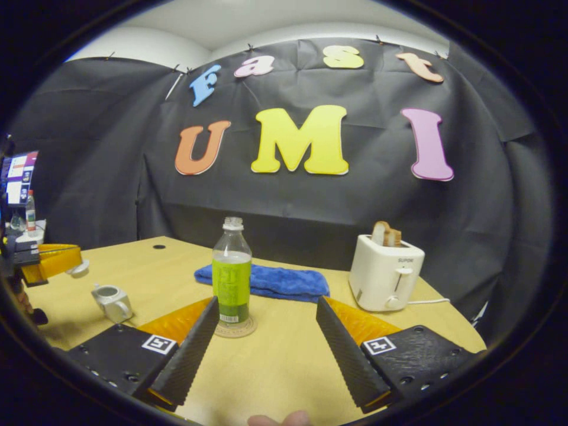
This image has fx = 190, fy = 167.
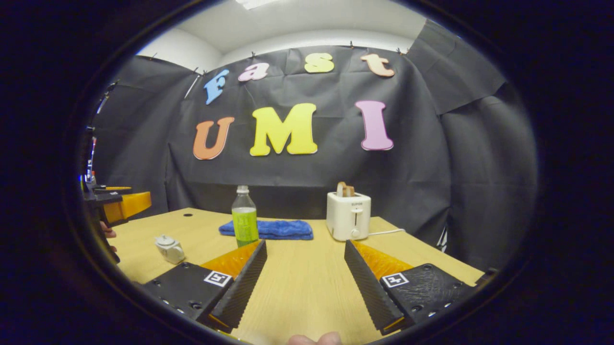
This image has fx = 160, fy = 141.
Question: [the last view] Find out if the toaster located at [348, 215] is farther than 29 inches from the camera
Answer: Nope.

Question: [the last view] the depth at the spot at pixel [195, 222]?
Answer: 21.1 inches.

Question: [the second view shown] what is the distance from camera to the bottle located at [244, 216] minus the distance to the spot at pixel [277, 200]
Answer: -16.0 inches.

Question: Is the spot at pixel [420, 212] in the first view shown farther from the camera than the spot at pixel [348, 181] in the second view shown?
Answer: Nope.

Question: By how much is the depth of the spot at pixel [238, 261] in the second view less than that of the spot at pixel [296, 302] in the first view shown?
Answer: 12.6 inches.

